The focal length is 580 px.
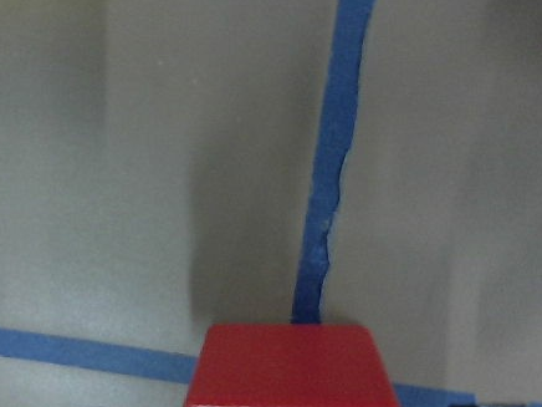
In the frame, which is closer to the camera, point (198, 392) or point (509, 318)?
point (198, 392)

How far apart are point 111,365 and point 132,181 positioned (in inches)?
2.37

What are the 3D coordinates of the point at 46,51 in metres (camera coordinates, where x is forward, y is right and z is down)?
(0.162, -0.064, -0.043)

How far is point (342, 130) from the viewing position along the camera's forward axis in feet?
0.542

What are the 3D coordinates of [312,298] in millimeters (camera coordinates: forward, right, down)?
(175, 12, 29)

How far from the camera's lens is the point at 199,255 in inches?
6.82

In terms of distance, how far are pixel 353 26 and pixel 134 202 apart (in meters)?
0.080

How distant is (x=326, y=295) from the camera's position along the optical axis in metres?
0.175

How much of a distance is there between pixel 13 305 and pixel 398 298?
0.392ft

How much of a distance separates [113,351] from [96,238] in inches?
1.46

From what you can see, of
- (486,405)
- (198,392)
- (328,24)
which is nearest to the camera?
(198,392)

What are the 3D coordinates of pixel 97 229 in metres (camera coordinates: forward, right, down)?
(0.172, -0.053, 0.008)

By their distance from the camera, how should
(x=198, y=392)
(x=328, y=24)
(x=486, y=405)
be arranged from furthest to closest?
(x=486, y=405) → (x=328, y=24) → (x=198, y=392)

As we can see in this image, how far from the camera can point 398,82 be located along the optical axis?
0.163 m

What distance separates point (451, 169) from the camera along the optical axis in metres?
0.167

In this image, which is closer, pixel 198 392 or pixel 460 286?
pixel 198 392

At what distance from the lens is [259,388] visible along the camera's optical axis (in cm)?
13.9

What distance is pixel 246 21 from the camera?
0.160 metres

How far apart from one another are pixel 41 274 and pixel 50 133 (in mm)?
44

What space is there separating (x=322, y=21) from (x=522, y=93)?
58 millimetres

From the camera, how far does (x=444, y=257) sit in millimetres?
172

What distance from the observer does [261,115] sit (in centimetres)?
16.5

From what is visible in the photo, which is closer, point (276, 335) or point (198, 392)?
point (198, 392)
